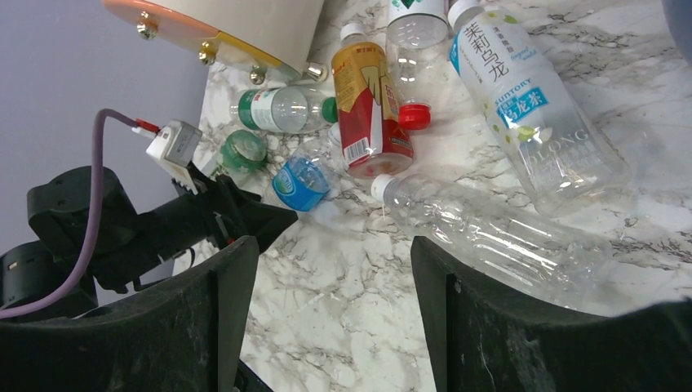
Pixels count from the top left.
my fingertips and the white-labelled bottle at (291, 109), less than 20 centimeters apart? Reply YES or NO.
NO

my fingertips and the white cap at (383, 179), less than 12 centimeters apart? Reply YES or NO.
NO

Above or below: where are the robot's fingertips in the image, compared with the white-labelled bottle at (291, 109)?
below

